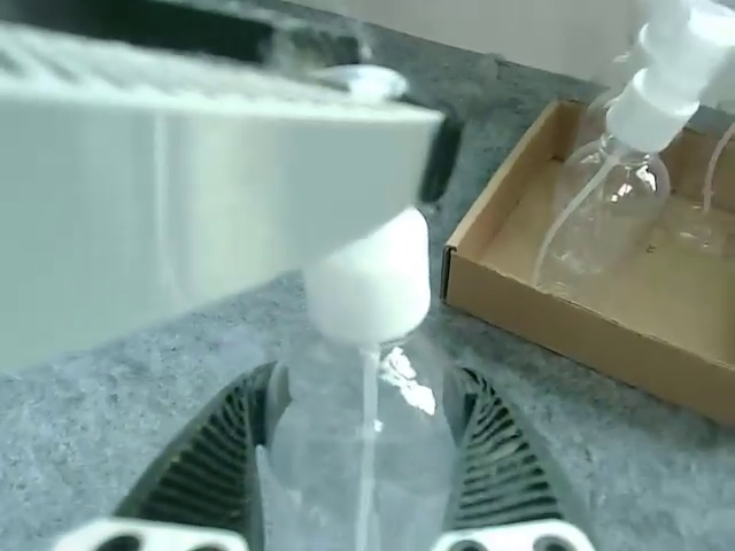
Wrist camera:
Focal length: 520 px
Question: What's the range from the camera to the surface at x=619, y=20? Measure in millimetres.
Answer: 379 millimeters.

Question: What's the range from the camera to the surface at x=256, y=521? Measure in millimetres.
Answer: 82 millimeters.

Question: What's the range from the camera to the surface at x=580, y=335? Measure in millimetres.
Answer: 225 millimeters.

Question: What's the range from the camera to the surface at x=561, y=48? Measure in millimetres.
Answer: 416 millimeters.

Question: What's the range from the camera to the surface at x=590, y=382? Measure in millimetres.
Answer: 234 millimeters.

